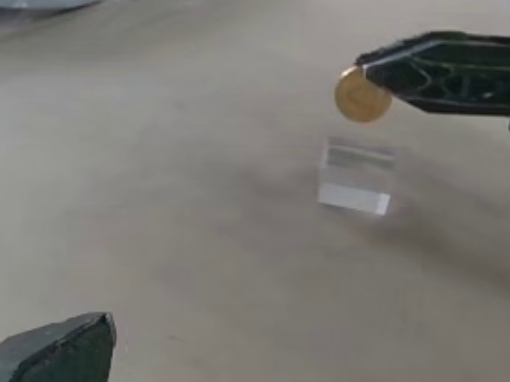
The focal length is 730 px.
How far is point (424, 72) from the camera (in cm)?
28.7
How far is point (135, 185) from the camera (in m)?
0.290
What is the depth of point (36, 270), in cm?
23.3
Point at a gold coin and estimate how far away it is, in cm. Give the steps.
Pixel: (363, 100)
Opposite edges: (341, 82), (380, 115)
Apparent span = √((380 − 341)² + (115 − 82)²) = 51 px
True span ≈ 2.2 cm
Depth = focal length × true span / apparent span = 730 × 2.2 / 51 = 31.5 cm
